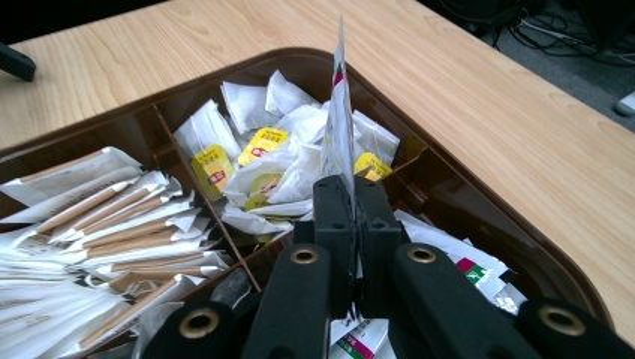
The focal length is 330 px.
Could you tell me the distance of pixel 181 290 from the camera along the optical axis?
14.9 centimetres

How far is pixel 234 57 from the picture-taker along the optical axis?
1.089 ft

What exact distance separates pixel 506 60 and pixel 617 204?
0.176 metres

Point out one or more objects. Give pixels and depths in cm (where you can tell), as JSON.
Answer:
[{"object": "thin white sachet", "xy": [340, 127]}, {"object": "tray", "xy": [478, 217], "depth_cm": 18.7}]

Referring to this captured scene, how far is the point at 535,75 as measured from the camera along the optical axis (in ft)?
1.076

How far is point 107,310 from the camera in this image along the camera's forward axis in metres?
0.142

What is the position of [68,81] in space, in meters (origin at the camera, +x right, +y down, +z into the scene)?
(-0.235, -0.093, 0.306)

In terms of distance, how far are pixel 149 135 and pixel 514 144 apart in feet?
0.945

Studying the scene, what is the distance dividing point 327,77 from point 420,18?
8.24 inches

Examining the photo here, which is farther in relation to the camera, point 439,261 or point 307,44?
point 307,44

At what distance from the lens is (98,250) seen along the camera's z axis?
16.8 centimetres

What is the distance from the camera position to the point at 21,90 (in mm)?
298

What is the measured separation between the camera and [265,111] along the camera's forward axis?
230 mm

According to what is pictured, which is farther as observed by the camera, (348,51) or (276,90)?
(348,51)

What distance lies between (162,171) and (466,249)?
0.208 metres

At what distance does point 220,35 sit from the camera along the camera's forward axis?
1.159 feet

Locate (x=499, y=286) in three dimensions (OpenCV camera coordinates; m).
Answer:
(0.091, 0.053, 0.161)

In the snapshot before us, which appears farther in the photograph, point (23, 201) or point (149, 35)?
point (149, 35)
